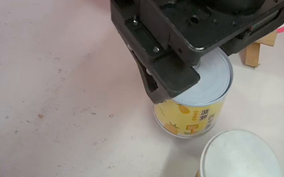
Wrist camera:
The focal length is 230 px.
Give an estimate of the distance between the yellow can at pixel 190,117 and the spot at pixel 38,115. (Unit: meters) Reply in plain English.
Close to 0.182m.
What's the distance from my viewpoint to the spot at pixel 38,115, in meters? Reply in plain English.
Around 0.299m.
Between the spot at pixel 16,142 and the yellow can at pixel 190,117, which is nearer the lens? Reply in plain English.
I'd say the yellow can at pixel 190,117.
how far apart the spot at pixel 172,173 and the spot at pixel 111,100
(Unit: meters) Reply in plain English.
Close to 0.113m.
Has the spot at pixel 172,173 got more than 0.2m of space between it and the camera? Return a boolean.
true
